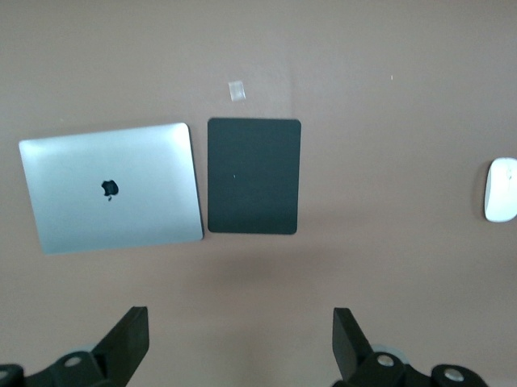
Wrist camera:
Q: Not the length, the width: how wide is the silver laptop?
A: About 21 cm.
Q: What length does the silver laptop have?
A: My estimate is 31 cm.
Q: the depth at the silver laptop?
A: Close to 56 cm.
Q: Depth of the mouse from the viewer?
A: About 54 cm from the camera.
